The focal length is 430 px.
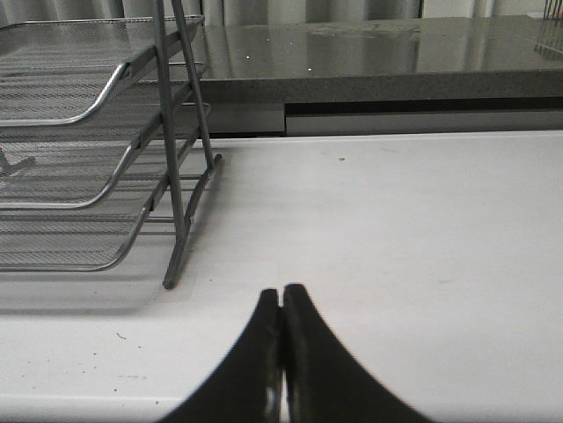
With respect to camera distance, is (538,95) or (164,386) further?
(538,95)

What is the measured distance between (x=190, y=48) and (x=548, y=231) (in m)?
0.42

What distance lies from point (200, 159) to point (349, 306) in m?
0.33

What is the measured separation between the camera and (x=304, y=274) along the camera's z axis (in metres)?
0.40

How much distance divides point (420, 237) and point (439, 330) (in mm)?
126

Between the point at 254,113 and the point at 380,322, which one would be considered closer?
the point at 380,322

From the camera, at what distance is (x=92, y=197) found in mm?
317

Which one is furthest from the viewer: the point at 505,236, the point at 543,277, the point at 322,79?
the point at 322,79

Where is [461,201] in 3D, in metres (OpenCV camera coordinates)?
(0.212, 0.000, 0.506)

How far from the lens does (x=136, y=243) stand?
453 millimetres

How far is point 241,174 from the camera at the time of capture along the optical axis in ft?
1.92

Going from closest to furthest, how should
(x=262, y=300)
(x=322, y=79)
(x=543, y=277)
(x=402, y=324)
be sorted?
(x=262, y=300) → (x=402, y=324) → (x=543, y=277) → (x=322, y=79)

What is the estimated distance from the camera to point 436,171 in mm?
573

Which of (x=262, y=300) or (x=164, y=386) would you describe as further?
(x=164, y=386)

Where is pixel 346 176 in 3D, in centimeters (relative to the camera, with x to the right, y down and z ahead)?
(8.9, -3.2, 56.9)

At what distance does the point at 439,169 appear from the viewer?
577 millimetres

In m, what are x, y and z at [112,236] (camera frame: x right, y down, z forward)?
(-0.172, 0.036, 0.449)

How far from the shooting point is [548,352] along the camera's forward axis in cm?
31.6

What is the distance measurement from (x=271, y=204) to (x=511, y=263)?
10.04 inches

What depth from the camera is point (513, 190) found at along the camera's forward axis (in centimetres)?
52.3

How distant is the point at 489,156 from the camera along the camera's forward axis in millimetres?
606

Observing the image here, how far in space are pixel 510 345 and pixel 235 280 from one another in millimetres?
226

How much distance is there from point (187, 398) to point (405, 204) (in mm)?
467
